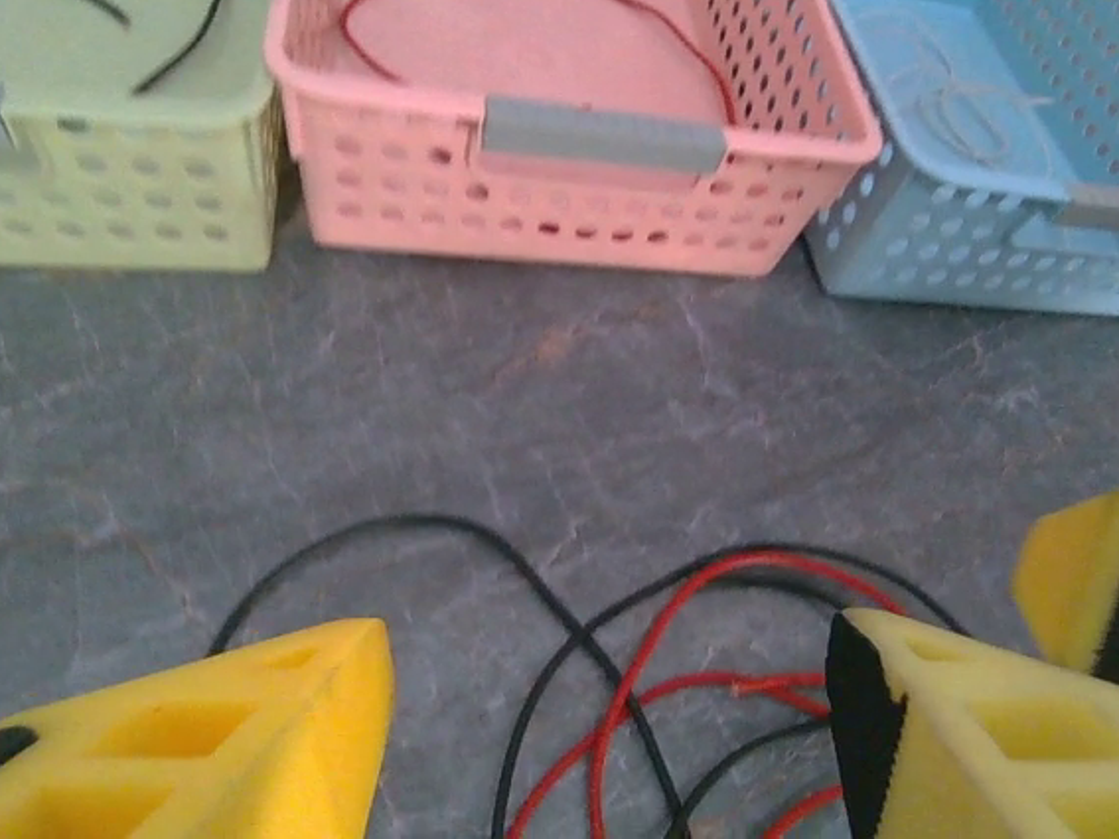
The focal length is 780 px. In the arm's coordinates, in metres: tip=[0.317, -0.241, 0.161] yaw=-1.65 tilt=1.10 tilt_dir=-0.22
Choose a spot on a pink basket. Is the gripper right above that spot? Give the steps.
Pink basket: pixel (567, 131)
Where the gripper would land: (466, 803)
Error right in the picture ≈ 0.003 m
Error up in the picture ≈ 0.174 m
Picture right, in the arm's axes = (cos(yaw), sin(yaw)) = (cos(-1.65), sin(-1.65)) = (-0.079, -0.997)
Picture up, in the arm's axes = (-sin(yaw), cos(yaw)) = (0.997, -0.079)
Move = error right * picture right + error up * picture up = 0.003 * (-0.079, -0.997) + 0.174 * (0.997, -0.079) = (0.173, -0.017) m
Target = tip + move = (0.317, -0.241) + (0.173, -0.017) = (0.490, -0.258) m
Distance to move = sqrt(0.173^2 + (-0.017)^2) = 0.174 m
Lined up (within 0.02 m)? 0.174 >= 0.02, so no
